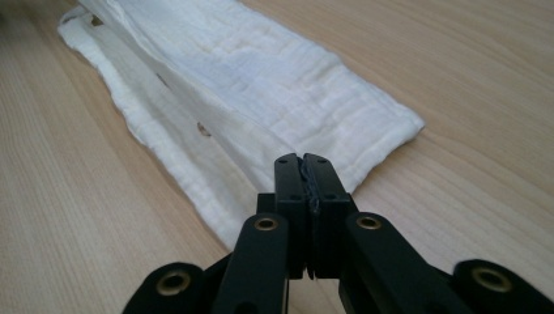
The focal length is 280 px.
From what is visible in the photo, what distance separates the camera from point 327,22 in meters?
0.24

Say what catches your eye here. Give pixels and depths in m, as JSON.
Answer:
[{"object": "cloth", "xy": [261, 84], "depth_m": 0.197}]

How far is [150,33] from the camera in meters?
0.23

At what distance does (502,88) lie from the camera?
19.4 cm

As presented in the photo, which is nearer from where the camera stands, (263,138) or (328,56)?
(263,138)

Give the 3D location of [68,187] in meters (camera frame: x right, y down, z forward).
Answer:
(-0.124, 0.018, 0.169)

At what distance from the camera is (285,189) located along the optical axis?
8.4 cm

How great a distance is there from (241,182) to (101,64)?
16.1 cm

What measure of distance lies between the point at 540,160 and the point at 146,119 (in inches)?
9.57

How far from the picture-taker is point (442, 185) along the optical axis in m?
0.16

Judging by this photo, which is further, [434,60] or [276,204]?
[434,60]

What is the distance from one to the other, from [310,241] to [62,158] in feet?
0.59

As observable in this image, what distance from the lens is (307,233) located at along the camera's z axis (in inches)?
3.23

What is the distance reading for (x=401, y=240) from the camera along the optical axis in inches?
2.50

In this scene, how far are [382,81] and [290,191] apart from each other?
0.15 metres

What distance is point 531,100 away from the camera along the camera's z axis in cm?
18.7

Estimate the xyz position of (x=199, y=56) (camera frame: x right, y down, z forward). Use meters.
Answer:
(-0.058, -0.077, 0.216)
